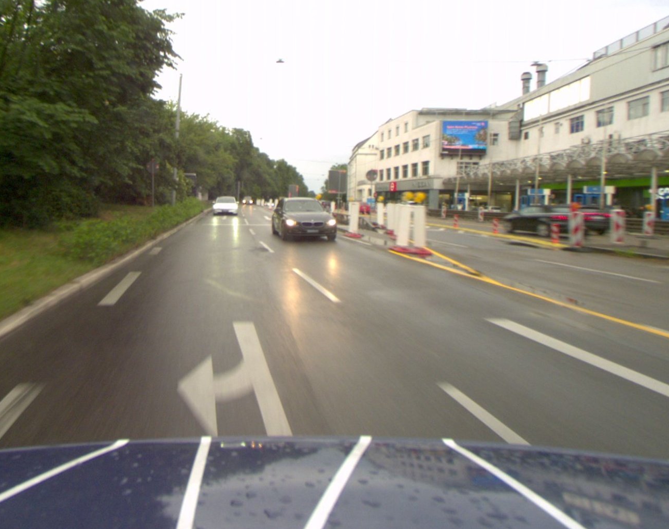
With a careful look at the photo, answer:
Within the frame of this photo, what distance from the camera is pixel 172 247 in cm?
1413

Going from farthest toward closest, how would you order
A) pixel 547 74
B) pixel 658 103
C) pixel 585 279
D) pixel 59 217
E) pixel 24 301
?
1. pixel 547 74
2. pixel 658 103
3. pixel 59 217
4. pixel 585 279
5. pixel 24 301

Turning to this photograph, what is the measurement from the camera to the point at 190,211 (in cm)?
2674

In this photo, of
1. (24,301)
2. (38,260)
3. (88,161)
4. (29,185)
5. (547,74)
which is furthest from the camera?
(547,74)

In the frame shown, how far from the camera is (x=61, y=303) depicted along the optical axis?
6475 millimetres

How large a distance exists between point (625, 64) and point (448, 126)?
22.4m

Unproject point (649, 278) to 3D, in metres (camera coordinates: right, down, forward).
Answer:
(5.81, 0.13, 11.35)

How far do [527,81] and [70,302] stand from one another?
248 ft

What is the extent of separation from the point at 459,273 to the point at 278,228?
8.00 metres

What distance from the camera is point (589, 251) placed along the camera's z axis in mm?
16333

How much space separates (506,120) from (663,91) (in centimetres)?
2545

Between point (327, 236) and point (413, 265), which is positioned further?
point (327, 236)

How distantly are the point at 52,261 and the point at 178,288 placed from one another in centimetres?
292

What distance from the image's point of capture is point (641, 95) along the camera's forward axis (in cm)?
5032

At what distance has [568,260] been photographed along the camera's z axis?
543 inches

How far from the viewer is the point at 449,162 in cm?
7277

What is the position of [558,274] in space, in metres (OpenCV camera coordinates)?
(4.25, 0.10, 11.24)

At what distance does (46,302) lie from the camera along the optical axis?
6243 millimetres

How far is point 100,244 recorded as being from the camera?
9825 mm

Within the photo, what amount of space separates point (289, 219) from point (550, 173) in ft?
146

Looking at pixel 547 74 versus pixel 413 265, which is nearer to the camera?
pixel 413 265

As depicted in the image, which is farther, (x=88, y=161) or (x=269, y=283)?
(x=88, y=161)

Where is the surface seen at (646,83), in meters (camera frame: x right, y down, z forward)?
(26.33, -16.44, 48.90)
